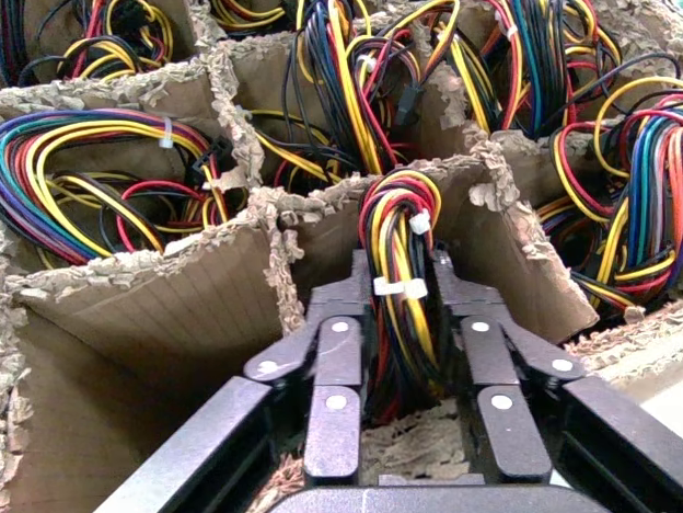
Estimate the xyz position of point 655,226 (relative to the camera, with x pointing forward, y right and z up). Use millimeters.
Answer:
(155, 107, 10)

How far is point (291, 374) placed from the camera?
0.316 ft

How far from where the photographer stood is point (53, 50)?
0.21 meters

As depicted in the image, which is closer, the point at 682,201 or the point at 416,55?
the point at 682,201

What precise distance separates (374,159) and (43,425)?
0.481 feet

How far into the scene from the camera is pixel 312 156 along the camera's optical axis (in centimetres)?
20.3

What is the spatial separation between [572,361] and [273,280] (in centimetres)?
10.1

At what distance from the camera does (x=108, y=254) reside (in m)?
0.17

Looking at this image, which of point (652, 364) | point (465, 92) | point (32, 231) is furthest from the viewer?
point (465, 92)

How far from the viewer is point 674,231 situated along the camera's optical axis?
15.3 cm

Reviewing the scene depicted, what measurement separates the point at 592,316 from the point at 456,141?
0.294ft

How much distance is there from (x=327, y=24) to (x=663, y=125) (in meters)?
0.12

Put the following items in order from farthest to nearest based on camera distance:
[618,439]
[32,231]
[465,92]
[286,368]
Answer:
[465,92] > [32,231] > [286,368] > [618,439]

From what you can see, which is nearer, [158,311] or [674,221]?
[674,221]

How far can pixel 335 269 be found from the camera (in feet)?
0.67

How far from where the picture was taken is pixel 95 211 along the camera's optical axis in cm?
18.5

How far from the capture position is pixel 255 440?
88 mm

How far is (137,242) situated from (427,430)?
126 millimetres

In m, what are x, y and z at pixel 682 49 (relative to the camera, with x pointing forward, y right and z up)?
(0.190, 0.142, 0.086)

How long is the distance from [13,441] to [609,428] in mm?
152

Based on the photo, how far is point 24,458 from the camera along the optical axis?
0.14 meters

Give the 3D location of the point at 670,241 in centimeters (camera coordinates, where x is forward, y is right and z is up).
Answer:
(15.6, 11.3, 0.5)
